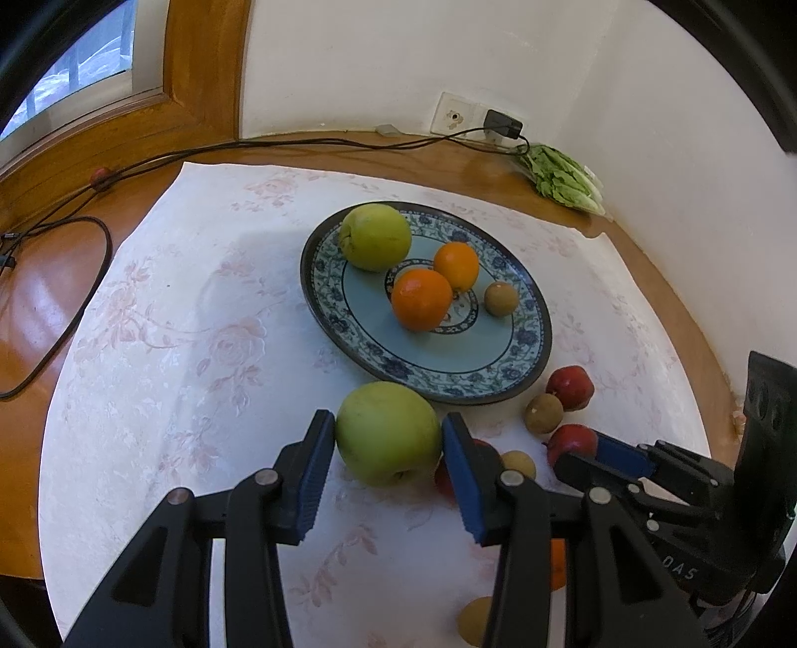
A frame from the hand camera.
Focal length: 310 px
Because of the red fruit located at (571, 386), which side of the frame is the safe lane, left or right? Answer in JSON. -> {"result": "left"}
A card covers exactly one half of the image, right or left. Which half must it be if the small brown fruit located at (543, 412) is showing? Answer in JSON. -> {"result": "left"}
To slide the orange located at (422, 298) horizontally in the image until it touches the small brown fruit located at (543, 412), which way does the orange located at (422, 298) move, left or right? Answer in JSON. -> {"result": "right"}
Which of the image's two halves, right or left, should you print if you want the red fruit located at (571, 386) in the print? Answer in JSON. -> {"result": "right"}
